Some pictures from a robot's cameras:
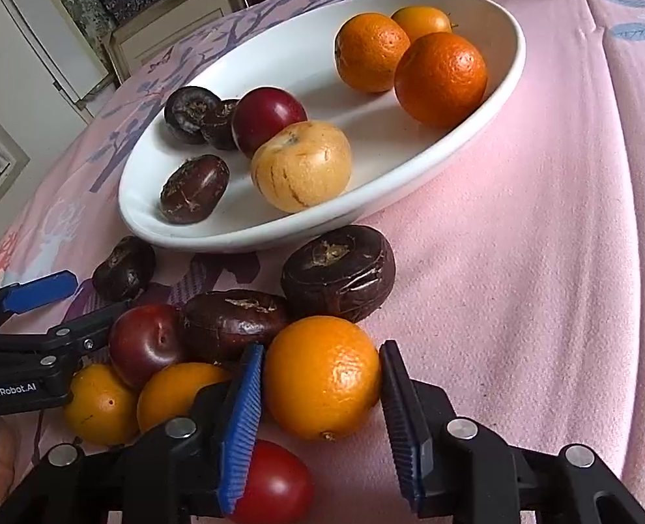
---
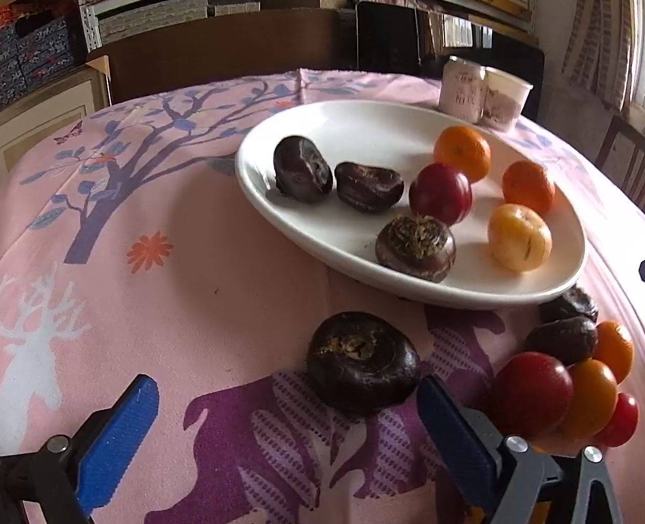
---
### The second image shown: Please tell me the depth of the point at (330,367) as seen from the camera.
Maybe 112 millimetres.

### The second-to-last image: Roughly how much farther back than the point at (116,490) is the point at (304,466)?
44 millimetres, approximately.

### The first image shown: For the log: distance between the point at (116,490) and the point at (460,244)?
The distance is about 134 millimetres.

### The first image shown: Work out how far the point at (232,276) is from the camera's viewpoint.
I'd estimate 188 millimetres.

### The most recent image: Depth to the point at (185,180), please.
The camera is 233 millimetres from the point at (185,180).

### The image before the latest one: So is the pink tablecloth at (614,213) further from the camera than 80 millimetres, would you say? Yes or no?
yes

